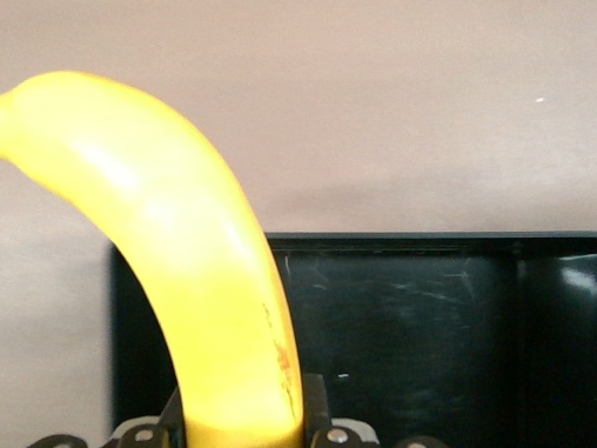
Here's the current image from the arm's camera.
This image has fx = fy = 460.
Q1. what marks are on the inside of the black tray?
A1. light scratches and scuffs

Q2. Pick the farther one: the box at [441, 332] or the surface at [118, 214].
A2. the box at [441, 332]

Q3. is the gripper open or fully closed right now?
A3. partly open, holding something

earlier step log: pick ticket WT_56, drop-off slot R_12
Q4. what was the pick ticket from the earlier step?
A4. WT_56

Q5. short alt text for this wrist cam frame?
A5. Gripper holding a banana by a black tray

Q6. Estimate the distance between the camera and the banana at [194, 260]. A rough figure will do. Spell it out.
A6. one hundred sixteen millimetres

